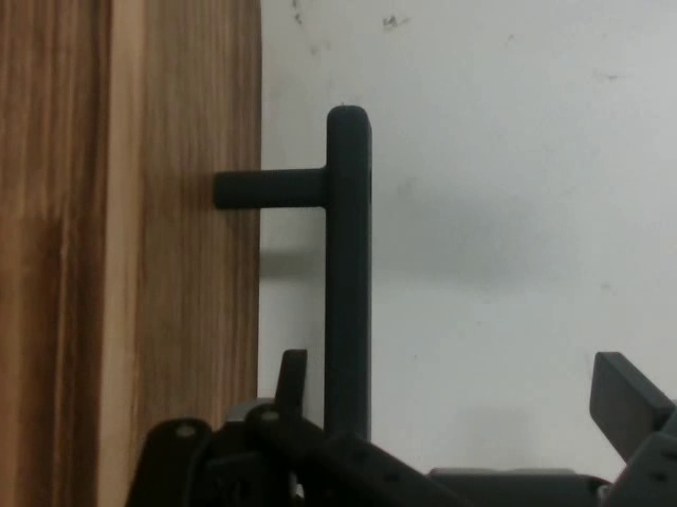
i need the depth for the black bar handle 0.226 m.
I wonder if the point at (244, 434) is further away from the camera than the point at (311, 23). No.
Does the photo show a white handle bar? No.
